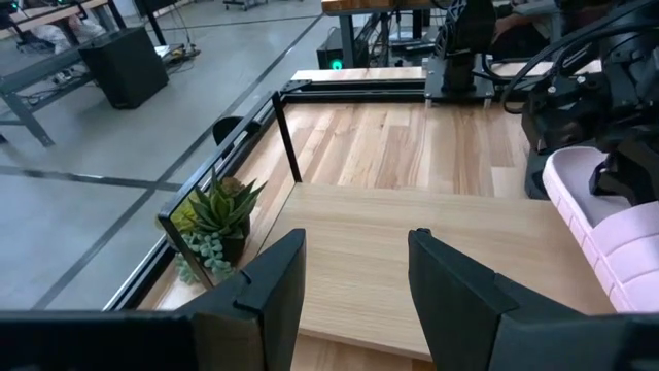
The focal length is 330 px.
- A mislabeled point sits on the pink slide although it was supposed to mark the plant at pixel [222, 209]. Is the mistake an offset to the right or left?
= right
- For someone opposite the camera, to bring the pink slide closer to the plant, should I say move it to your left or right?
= right
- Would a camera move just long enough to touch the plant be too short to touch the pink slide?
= no
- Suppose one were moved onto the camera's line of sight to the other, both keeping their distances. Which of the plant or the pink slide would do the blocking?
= the pink slide
